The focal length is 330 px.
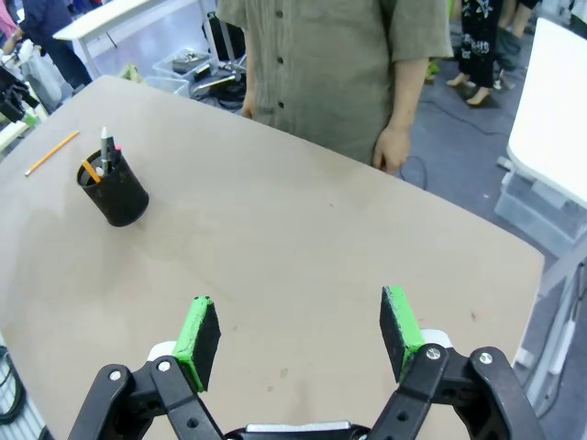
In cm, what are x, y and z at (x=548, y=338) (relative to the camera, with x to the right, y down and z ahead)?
(108.9, 47.1, 106.8)

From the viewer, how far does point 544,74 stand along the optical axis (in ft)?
2.097

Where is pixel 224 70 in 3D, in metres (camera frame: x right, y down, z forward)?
(-0.567, -1.291, 2.473)

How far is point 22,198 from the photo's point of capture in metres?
0.562

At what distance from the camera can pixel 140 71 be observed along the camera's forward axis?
282.1 cm

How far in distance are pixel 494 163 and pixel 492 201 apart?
298mm

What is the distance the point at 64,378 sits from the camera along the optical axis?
1.116ft

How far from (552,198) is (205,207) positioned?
173.9cm

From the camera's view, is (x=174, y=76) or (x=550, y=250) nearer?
(x=550, y=250)

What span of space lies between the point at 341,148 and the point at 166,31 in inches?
155.58

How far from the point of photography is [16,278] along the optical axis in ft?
1.449

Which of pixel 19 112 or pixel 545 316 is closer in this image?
pixel 19 112

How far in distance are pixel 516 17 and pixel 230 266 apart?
262.1cm

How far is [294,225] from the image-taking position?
442mm

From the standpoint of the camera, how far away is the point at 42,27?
1.504 meters

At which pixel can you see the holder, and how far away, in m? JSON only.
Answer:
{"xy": [115, 192], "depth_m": 0.428}

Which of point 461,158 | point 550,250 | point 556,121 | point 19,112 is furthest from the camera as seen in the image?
point 461,158

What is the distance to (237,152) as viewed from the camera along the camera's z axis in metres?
0.538
